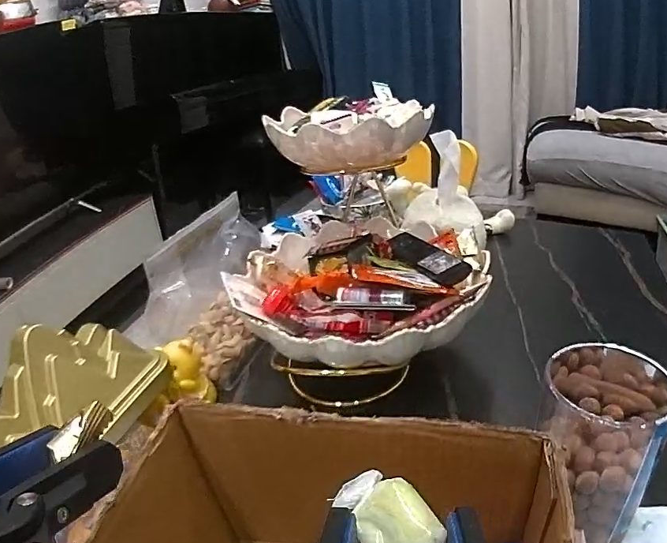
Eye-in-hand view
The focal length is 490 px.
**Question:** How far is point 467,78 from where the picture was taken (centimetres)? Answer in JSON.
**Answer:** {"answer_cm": 226.8}

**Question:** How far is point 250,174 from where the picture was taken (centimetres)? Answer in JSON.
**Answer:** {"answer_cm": 207.8}

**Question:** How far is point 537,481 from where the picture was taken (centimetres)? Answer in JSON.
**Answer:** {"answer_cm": 23.9}

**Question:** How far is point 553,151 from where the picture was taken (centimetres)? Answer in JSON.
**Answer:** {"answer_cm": 166.0}

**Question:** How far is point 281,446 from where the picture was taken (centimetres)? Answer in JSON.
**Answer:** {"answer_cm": 28.1}

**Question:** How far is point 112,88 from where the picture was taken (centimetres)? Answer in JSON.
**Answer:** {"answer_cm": 161.7}

